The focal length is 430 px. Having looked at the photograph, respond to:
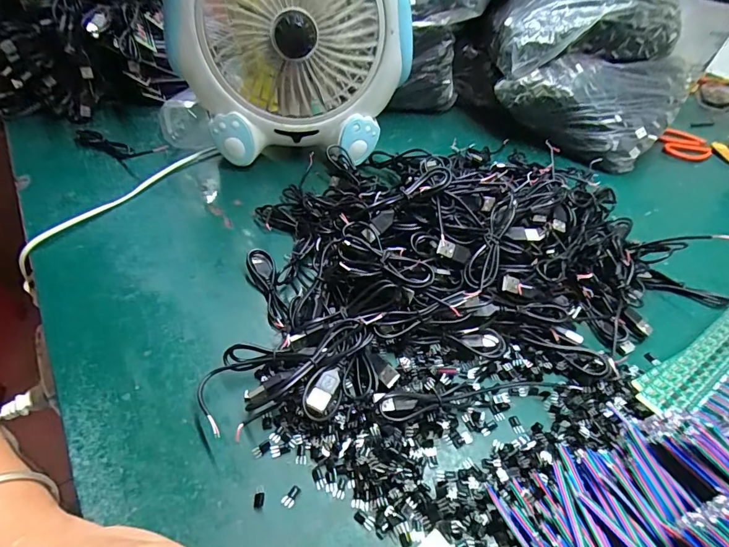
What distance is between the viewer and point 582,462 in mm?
272

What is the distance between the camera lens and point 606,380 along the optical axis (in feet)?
1.072

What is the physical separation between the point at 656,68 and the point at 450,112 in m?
0.286

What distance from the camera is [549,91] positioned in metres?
0.563

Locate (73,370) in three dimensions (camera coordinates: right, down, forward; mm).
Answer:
(-202, 67, 301)

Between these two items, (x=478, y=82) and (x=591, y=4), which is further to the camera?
(x=478, y=82)

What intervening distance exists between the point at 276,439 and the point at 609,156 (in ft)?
1.816

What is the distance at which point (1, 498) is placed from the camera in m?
0.208

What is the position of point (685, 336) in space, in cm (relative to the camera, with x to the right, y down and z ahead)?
(28.5, 5.6, 38.3)

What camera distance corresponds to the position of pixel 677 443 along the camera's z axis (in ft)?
0.863

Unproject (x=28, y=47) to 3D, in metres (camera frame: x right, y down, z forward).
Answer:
(-0.397, -0.267, 0.510)

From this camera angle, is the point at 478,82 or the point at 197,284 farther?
the point at 478,82

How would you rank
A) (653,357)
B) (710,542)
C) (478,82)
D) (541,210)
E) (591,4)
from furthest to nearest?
(478,82), (591,4), (541,210), (653,357), (710,542)

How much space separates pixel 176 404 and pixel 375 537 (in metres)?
0.154

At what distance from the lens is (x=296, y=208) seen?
0.446m

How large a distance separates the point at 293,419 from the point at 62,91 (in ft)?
1.757

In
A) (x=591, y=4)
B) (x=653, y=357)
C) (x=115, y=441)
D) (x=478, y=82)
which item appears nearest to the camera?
(x=115, y=441)

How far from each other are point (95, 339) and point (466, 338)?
282 mm

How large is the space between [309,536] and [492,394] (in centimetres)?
15.6

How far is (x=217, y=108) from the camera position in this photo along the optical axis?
460 millimetres

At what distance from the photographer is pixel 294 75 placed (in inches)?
21.33

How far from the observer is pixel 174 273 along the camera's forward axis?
37.5cm
